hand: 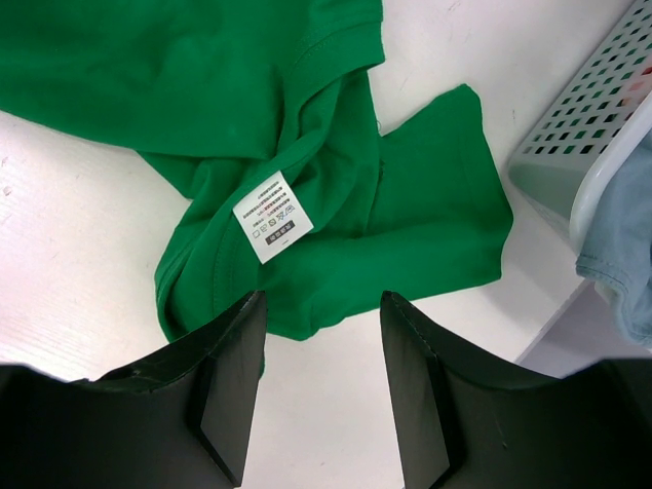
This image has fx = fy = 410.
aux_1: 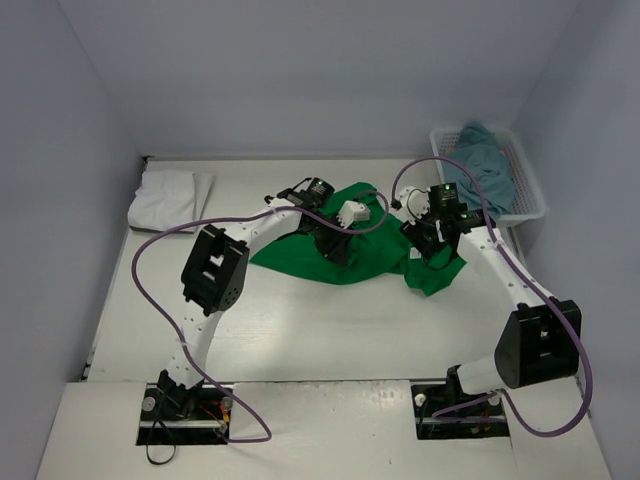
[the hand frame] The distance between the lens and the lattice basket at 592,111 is 9 inches.
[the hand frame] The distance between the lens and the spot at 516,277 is 14 inches.
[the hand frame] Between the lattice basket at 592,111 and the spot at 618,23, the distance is 4 inches.
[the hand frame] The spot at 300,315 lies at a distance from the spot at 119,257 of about 5 inches.
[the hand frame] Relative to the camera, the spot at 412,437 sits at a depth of 4 inches.
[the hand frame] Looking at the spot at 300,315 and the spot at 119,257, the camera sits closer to the spot at 119,257.
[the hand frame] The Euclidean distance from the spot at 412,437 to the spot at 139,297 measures 8 inches.
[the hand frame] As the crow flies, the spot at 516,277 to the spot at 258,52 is 11 inches.
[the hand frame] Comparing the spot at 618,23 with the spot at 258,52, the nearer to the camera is the spot at 258,52.
